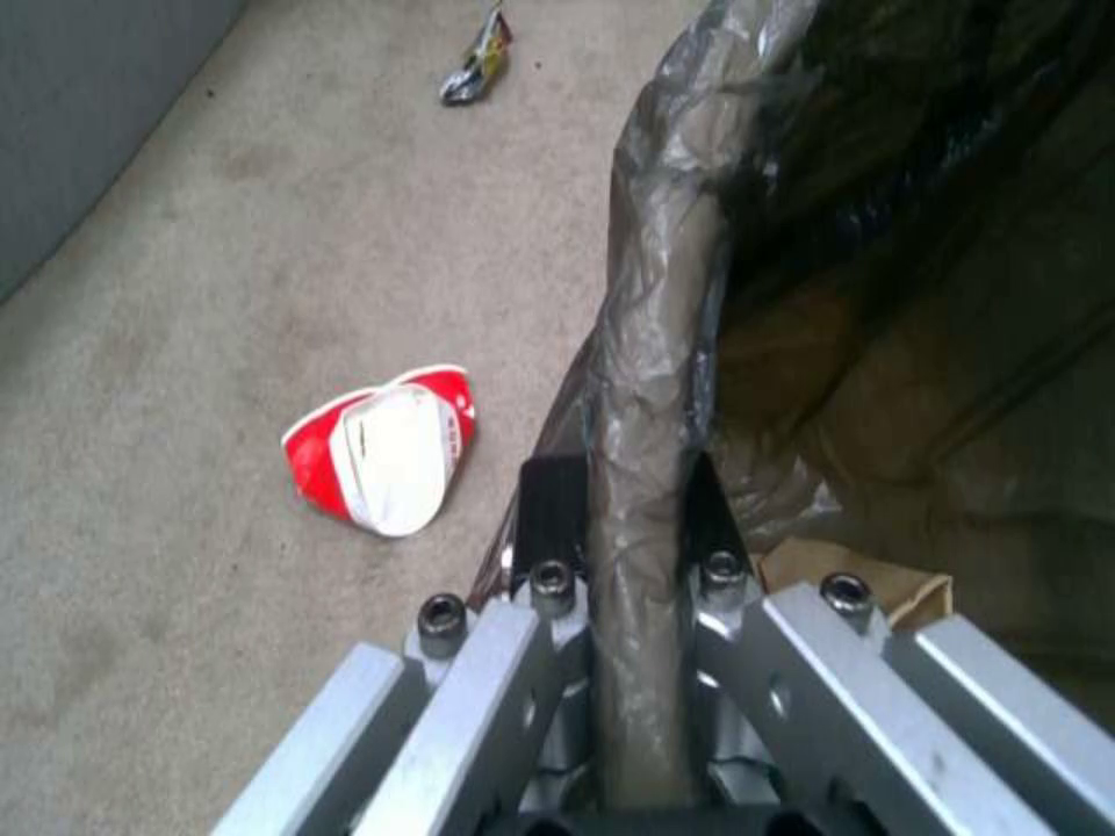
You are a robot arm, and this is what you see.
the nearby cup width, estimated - 14.4 cm
